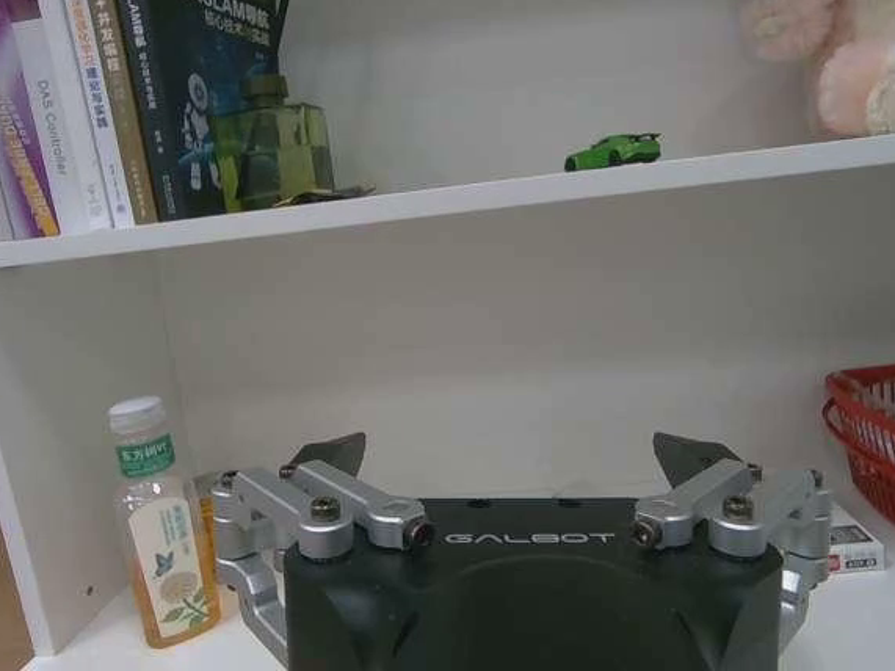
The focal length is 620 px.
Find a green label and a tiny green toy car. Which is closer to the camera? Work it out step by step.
Green label: at (146, 457), depth ≈ 49.7 cm
Tiny green toy car: at (615, 151), depth ≈ 45.0 cm
Comparison: 45.0 < 49.7
Closer: tiny green toy car
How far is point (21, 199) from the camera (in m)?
0.509
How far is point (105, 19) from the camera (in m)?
0.469
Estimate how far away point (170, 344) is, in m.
0.715
